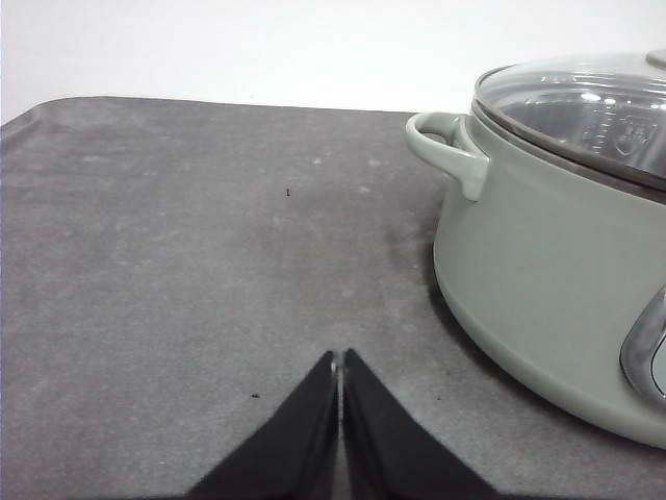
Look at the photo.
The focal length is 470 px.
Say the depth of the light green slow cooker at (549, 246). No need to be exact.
8 inches
